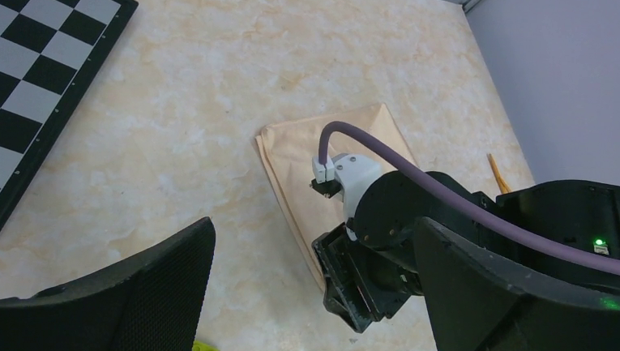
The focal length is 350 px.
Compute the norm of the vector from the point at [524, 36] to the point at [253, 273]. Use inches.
About 31.8 inches.

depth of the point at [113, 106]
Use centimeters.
About 39.9 centimeters.

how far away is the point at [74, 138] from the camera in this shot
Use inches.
About 14.6 inches.

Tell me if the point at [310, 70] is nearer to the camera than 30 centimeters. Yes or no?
No.

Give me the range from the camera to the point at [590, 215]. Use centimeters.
About 19.6 centimeters.

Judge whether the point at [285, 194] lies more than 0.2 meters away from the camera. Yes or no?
Yes.

